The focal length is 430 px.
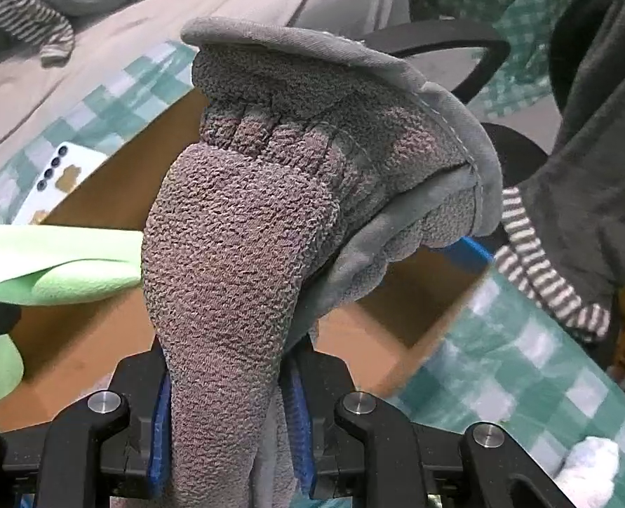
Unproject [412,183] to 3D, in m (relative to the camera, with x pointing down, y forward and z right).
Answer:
(-0.015, 0.095, 0.023)

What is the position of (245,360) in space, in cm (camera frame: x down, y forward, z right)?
(2.2, 8.6, -1.3)

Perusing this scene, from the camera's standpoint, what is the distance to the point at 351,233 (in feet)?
0.32

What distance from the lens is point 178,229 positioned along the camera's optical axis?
0.09 metres

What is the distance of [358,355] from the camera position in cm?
31.6

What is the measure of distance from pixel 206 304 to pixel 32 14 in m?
1.05

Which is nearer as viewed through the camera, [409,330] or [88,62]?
[409,330]

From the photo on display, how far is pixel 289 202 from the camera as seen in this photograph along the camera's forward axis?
0.281 feet

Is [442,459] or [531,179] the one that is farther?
[531,179]

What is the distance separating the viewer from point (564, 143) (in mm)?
547

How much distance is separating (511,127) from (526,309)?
108.3cm

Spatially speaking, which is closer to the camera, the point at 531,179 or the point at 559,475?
the point at 559,475

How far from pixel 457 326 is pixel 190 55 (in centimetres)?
39.0

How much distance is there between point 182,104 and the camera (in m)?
0.28

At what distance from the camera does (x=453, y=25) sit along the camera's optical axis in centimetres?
53.1

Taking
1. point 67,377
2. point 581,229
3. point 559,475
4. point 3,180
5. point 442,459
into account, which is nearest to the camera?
point 442,459

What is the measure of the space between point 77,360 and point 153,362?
0.29m

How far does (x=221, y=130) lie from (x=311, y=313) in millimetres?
46

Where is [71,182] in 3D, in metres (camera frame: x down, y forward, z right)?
(-0.070, 0.380, -0.238)

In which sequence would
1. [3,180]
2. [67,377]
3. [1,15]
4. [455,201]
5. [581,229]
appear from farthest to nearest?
1. [1,15]
2. [581,229]
3. [3,180]
4. [67,377]
5. [455,201]

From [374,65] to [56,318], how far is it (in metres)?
0.34

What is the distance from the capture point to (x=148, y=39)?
79.2 centimetres

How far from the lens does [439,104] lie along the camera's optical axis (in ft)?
0.29
